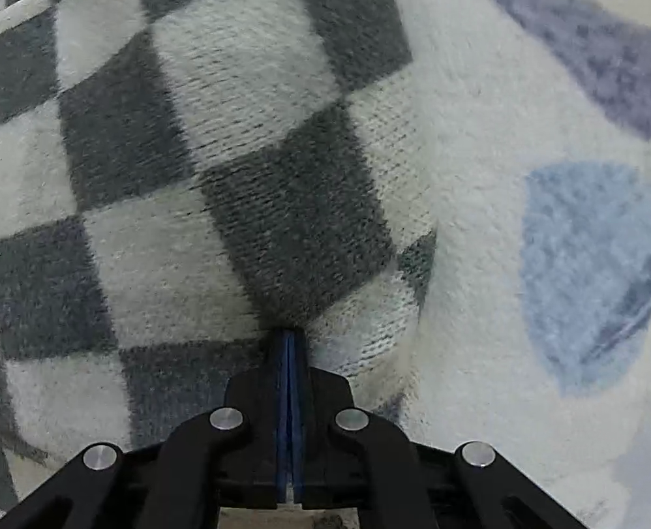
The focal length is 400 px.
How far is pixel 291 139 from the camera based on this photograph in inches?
4.49

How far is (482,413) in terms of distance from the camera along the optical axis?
13.1cm

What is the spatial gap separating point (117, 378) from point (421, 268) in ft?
0.34

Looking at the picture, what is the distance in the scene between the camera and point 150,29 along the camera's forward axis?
0.11m

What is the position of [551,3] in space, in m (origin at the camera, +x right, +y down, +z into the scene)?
(0.099, -0.105, 0.122)

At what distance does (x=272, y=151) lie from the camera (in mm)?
114

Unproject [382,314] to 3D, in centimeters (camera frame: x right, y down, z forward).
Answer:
(1.7, 1.5, 12.2)

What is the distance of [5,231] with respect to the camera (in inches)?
4.45

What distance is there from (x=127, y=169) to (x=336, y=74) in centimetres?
7.2

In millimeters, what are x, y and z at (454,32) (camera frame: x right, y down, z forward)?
(49, -82, 122)

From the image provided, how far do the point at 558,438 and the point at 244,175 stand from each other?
0.16m

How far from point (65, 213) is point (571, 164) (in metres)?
0.18

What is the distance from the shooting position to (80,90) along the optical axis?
4.40 inches

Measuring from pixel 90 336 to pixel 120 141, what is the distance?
0.07 meters

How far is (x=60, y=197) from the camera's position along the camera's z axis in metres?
0.11

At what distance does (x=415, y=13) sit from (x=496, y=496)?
14.3 centimetres

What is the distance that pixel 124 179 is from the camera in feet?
0.37

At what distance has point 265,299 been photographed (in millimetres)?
117
